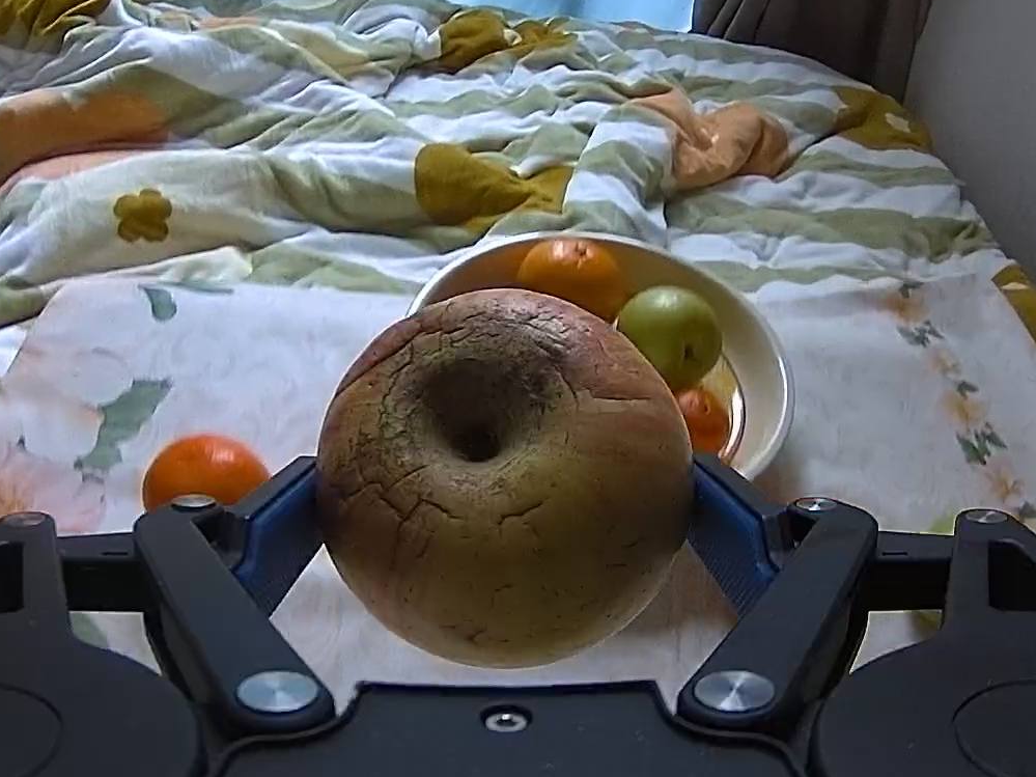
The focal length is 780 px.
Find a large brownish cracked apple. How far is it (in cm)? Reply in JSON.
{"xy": [503, 477], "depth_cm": 11.5}
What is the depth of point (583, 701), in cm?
6.2
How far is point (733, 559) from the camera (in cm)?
10.7
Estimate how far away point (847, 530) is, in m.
0.092
